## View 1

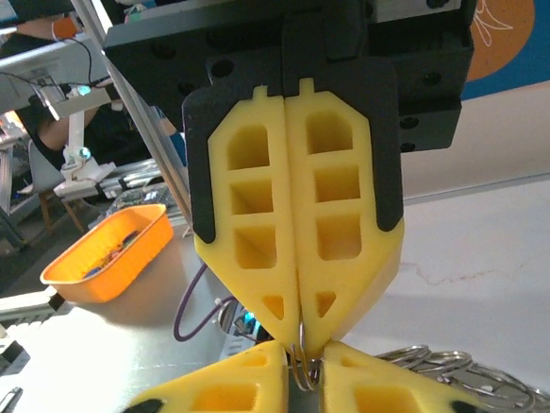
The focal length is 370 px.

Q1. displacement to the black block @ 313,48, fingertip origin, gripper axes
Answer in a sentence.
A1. To touch the black block @ 313,48, the robot must shift its gripper 0.1 in to the right, 2.8 in up and 1.1 in forward.

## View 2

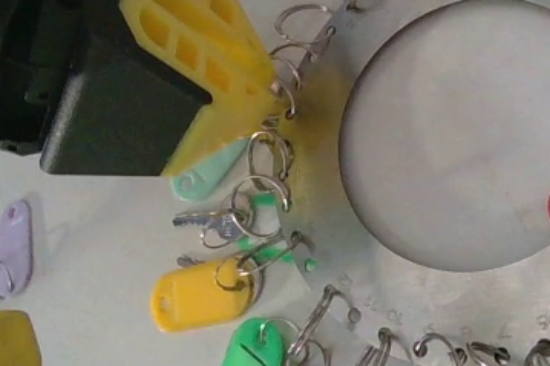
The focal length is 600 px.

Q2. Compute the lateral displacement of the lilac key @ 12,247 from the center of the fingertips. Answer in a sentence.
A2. In the left-right direction, the lilac key @ 12,247 is displaced from the claw by 6.1 in to the left.

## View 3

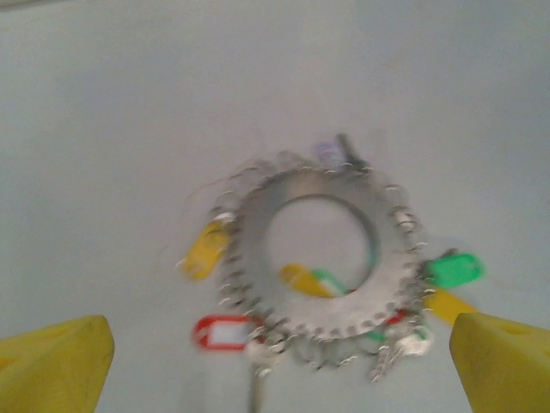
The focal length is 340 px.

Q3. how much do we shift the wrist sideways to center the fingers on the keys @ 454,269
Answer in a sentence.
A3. The sideways correction needed to align the end effector with the keys @ 454,269 is 5.4 in to the right.

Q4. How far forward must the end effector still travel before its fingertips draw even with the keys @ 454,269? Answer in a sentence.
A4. Counting only the direction the gripper points, the keys @ 454,269 are ahead of the jaw tips by 5.8 in.

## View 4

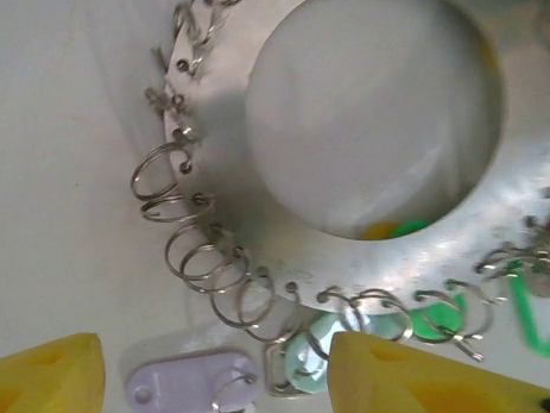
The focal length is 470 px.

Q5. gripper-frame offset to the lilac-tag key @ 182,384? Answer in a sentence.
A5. For the jaws to reach the lilac-tag key @ 182,384, they need to travel 0.5 in to the left, 2.7 in down and 2.0 in forward.

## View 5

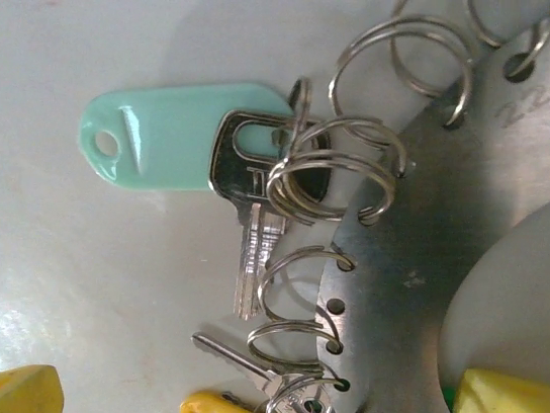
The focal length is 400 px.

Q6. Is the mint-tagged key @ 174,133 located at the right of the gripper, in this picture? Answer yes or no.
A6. no

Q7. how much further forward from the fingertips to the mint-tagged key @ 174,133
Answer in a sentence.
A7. The approach-axis offset between the TCP and the mint-tagged key @ 174,133 is 0.9 in.

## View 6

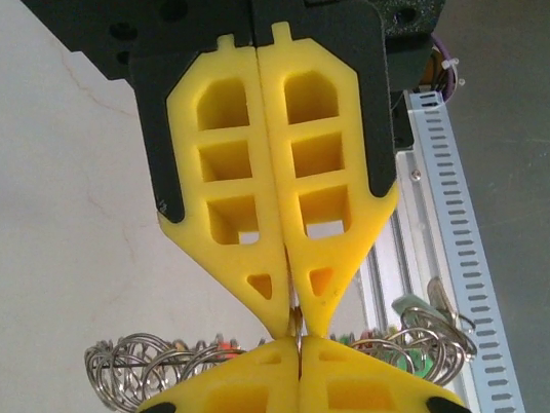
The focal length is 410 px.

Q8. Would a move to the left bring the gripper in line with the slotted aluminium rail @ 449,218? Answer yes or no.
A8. no

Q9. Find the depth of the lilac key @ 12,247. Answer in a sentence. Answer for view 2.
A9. Relative to the camera, the lilac key @ 12,247 sits at a depth of 11.4 in.

